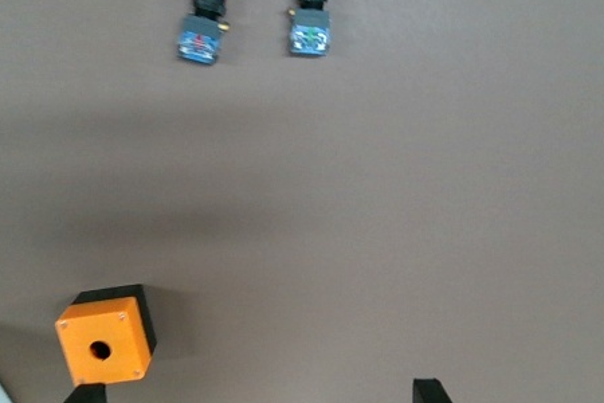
The span of the orange box from edge to edge is 91 mm.
